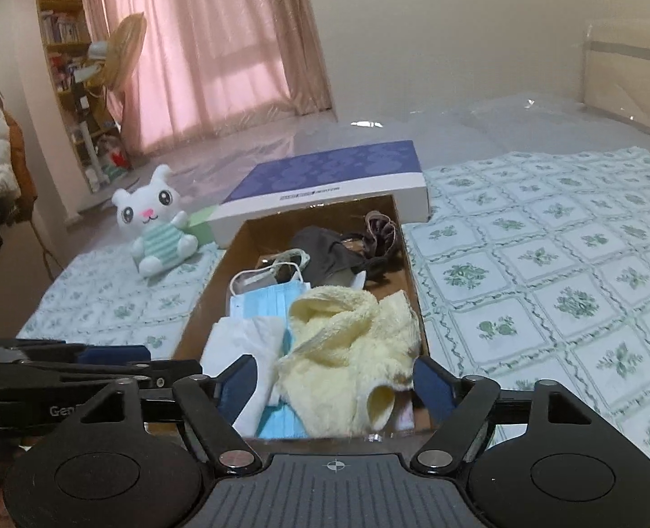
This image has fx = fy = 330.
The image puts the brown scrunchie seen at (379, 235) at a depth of 39.8 centimeters.
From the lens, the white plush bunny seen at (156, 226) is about 52.5 centimeters away.
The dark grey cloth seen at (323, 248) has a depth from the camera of 38.6 centimeters.
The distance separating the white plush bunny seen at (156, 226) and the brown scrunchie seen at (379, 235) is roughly 37.6 centimeters.
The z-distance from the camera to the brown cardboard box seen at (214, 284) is 36.8 centimeters.
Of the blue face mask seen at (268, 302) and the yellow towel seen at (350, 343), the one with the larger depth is the blue face mask.
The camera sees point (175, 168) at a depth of 146.6 centimeters.
